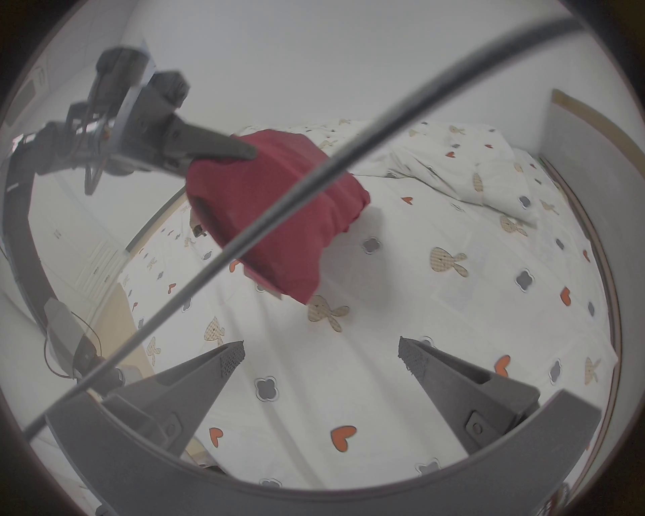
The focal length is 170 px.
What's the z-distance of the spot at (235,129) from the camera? 126.1 cm
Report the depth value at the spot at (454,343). 21.9 cm
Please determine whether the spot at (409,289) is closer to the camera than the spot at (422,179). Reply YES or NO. YES
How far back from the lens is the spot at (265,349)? 28.7 cm
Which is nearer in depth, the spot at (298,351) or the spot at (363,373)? The spot at (363,373)
